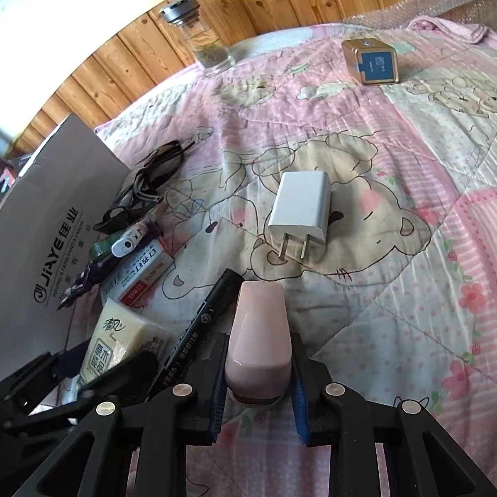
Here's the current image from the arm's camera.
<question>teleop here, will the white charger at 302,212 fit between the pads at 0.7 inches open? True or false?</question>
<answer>False</answer>
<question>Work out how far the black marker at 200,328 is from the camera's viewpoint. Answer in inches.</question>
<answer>Maybe 5.5 inches.</answer>
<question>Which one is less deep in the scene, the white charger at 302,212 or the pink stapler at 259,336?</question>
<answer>The pink stapler is the nearer one.</answer>
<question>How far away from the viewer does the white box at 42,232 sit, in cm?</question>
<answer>Roughly 18.4 centimetres from the viewpoint.</answer>
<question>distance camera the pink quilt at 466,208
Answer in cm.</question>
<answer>I'd estimate 11.2 centimetres.</answer>
